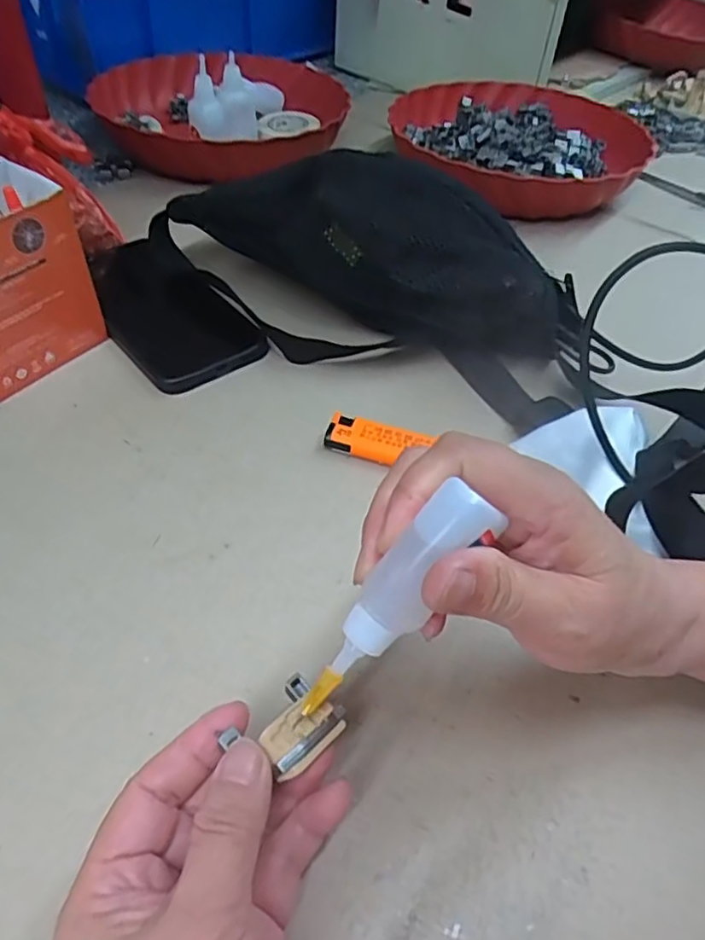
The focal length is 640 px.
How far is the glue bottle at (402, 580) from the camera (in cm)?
20.4
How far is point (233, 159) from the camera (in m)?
0.597
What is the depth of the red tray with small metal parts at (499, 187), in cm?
62.9
